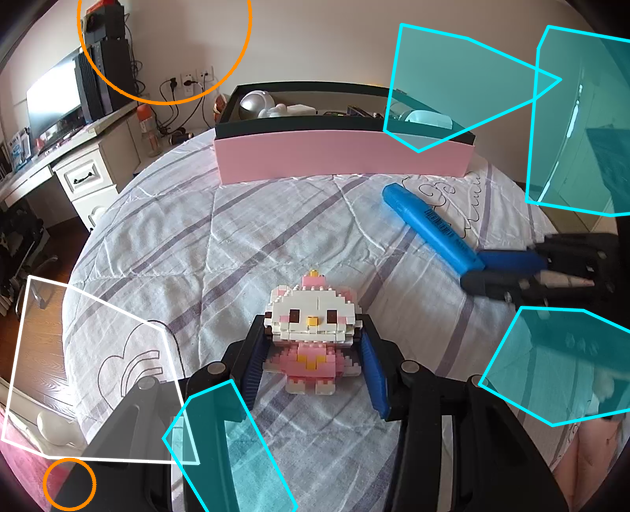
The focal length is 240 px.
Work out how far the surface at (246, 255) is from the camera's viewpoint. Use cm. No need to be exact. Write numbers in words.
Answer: Fifteen centimetres.
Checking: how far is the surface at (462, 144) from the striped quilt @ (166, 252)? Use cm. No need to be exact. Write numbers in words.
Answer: Thirty-one centimetres.
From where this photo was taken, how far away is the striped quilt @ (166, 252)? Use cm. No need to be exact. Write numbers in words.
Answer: Fifteen centimetres.
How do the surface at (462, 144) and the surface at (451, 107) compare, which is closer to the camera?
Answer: The surface at (462, 144).
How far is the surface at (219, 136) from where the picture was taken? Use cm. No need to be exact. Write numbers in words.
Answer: Eighteen centimetres.
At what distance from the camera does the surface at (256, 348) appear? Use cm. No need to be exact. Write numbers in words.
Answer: Nine centimetres.
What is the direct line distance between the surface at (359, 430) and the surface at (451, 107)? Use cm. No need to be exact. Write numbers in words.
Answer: One hundred eighty-one centimetres.
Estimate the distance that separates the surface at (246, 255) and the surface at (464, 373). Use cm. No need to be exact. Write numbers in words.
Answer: Fifteen centimetres.
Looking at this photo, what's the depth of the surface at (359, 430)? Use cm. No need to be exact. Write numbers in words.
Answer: Nine centimetres.
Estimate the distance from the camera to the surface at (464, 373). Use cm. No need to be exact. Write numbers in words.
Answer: Ten centimetres.
